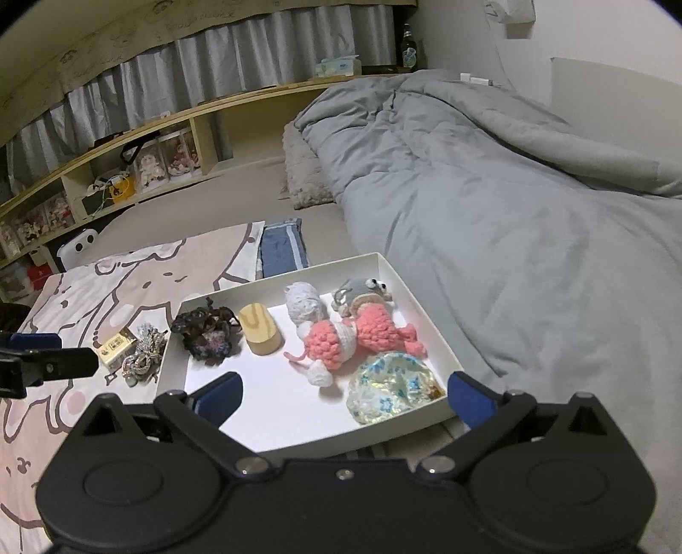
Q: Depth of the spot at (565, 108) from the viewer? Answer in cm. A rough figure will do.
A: 55 centimetres.
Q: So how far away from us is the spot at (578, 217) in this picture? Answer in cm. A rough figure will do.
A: 30 centimetres.
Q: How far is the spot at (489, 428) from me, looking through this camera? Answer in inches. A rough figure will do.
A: 3 inches.
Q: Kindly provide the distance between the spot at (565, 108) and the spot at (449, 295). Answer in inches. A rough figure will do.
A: 27 inches.
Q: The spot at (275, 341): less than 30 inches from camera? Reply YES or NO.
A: YES.
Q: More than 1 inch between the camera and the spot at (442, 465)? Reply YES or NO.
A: YES.
